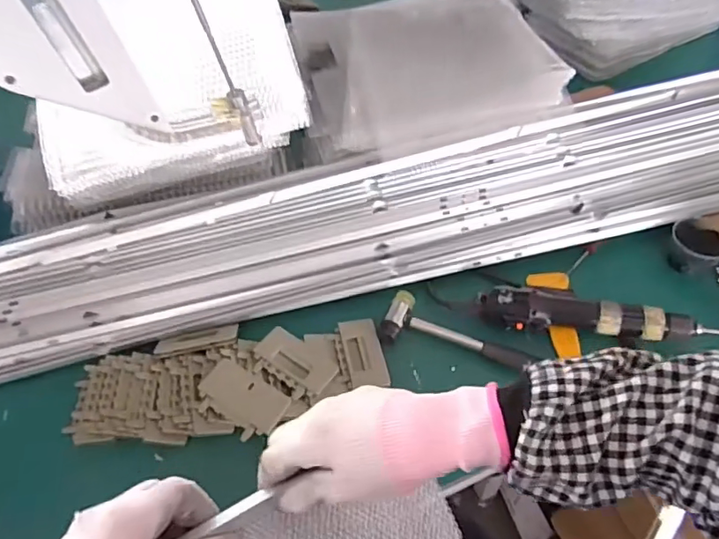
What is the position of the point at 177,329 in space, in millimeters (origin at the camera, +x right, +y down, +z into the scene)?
(-204, 68, 602)

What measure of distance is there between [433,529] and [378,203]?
1.253 ft

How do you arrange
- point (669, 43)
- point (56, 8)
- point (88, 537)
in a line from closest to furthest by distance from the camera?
point (56, 8) → point (88, 537) → point (669, 43)

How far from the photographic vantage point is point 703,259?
1.959 feet

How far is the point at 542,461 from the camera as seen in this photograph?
0.287m

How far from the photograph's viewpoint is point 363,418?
327 mm

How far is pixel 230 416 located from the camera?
0.523 metres

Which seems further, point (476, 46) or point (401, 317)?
point (476, 46)

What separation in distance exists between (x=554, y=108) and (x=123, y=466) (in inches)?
26.12

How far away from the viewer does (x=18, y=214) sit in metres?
0.689

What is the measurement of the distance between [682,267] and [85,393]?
69.0 centimetres

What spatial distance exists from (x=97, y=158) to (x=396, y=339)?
1.170 feet

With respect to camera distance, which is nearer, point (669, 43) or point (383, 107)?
point (383, 107)

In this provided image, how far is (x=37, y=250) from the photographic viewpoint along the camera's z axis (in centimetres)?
60.2

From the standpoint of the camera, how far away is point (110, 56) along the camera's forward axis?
0.951ft

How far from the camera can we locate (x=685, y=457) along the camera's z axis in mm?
276

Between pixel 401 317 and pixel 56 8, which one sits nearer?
pixel 56 8

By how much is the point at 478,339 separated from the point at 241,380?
25.6 cm

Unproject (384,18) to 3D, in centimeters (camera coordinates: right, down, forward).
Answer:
(3.7, -36.2, 75.9)

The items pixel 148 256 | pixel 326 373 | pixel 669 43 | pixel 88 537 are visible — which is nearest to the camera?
pixel 88 537

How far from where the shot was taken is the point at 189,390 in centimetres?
54.0

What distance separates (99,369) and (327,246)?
28.3 cm

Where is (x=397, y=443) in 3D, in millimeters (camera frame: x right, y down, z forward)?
(22, 100, 305)
